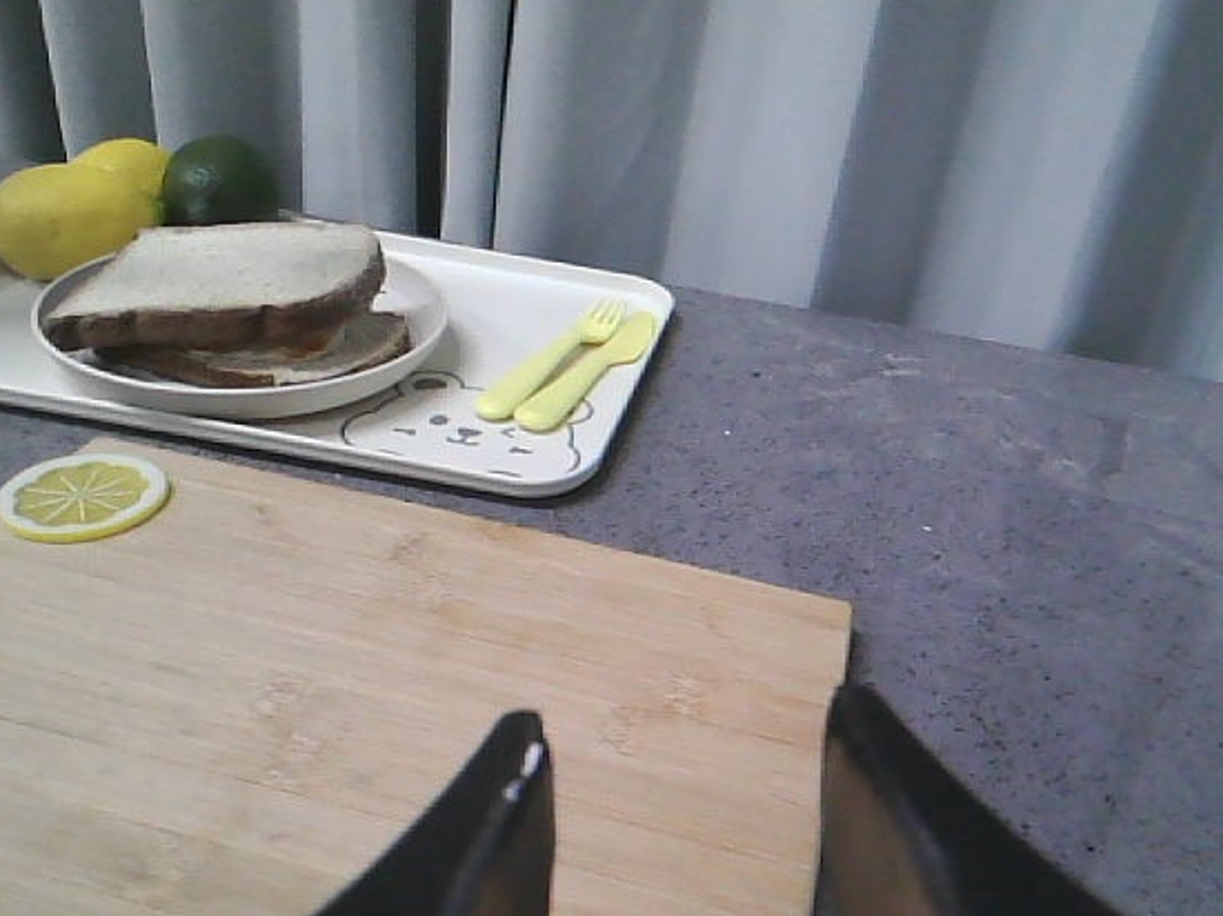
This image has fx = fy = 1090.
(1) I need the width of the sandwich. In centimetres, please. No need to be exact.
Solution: 14cm
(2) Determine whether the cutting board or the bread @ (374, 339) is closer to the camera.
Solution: the cutting board
